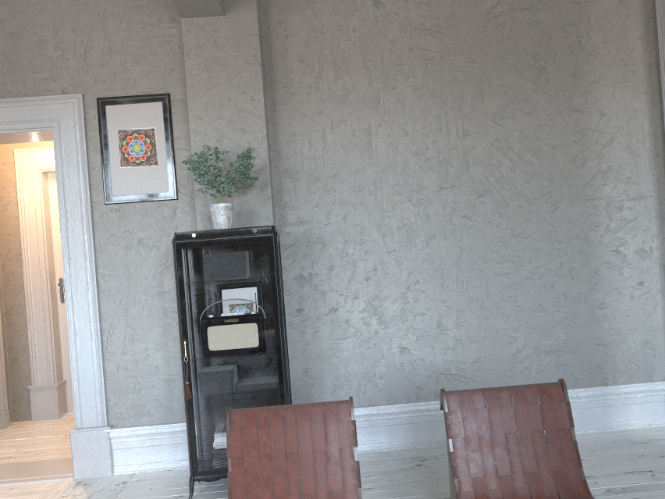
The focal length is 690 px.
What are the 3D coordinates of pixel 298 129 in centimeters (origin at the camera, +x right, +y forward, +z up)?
(-22, 443, 77)

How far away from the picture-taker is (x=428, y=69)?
14.6ft

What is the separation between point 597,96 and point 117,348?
138 inches

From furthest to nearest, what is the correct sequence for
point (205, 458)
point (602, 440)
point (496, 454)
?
point (602, 440) → point (205, 458) → point (496, 454)

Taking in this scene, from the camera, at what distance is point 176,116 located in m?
4.41

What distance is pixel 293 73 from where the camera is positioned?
4433 millimetres

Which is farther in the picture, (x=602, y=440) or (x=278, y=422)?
(x=602, y=440)

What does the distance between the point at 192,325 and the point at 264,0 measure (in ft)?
6.99

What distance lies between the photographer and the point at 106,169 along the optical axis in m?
4.39

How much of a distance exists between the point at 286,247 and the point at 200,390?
3.59 feet

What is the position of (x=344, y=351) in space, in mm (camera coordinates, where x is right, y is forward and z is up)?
(78, 4436, -651)

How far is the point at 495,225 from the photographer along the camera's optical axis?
4.46 meters

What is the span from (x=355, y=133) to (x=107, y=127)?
157cm

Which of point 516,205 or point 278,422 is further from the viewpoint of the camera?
point 516,205

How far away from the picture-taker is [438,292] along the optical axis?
4455mm

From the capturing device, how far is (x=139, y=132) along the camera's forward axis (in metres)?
4.40

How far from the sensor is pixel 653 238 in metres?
4.49

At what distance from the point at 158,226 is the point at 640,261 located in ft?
10.3

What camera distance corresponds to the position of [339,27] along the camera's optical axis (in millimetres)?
4441

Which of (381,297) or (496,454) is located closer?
(496,454)

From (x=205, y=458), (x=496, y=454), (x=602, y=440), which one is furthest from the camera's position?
(x=602, y=440)

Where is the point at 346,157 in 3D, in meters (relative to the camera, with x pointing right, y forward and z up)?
(0.09, 4.44, 0.59)

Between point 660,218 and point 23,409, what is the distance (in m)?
5.41
